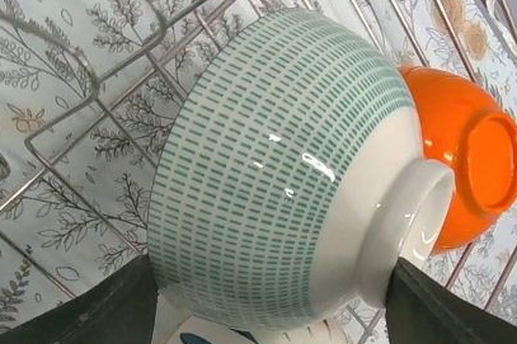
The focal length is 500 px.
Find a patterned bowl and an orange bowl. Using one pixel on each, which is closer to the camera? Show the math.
Patterned bowl: pixel (295, 187), depth ≈ 12.8 cm
Orange bowl: pixel (468, 132), depth ≈ 25.0 cm
Compare the depths: 12.8 < 25.0
Answer: patterned bowl
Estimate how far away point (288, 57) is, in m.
0.135
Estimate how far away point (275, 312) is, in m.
0.141
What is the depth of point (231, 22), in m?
0.261
